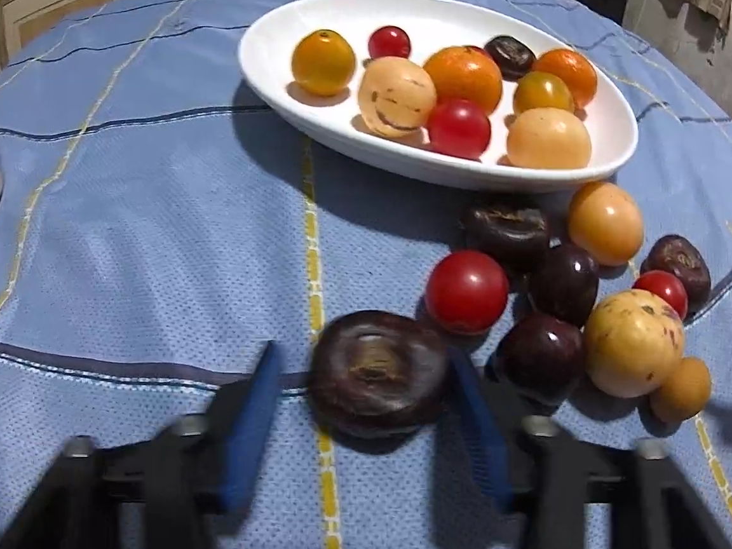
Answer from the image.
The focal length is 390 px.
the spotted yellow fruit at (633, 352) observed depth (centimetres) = 9.9
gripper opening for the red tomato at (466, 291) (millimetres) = 28
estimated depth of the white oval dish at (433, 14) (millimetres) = 291
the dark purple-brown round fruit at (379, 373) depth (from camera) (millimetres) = 104
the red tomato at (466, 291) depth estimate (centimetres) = 12.3
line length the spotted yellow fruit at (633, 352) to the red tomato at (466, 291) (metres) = 0.060
